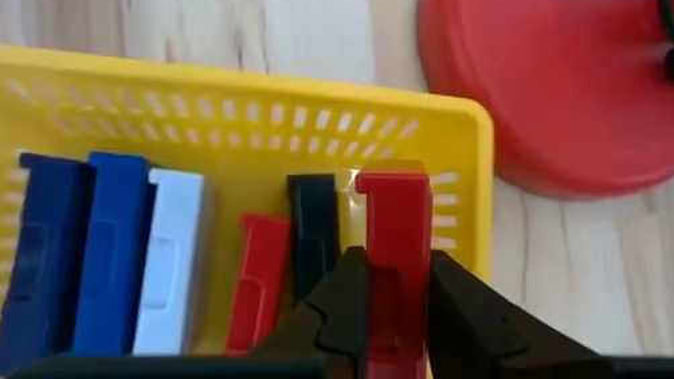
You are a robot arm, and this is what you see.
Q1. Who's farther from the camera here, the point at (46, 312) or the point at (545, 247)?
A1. It would be the point at (545, 247).

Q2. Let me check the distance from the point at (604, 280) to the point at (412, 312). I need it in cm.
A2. The distance is about 14.8 cm.

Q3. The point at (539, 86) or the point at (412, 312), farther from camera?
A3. My answer is the point at (539, 86).

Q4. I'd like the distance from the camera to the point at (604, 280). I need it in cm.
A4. Around 19.3 cm.

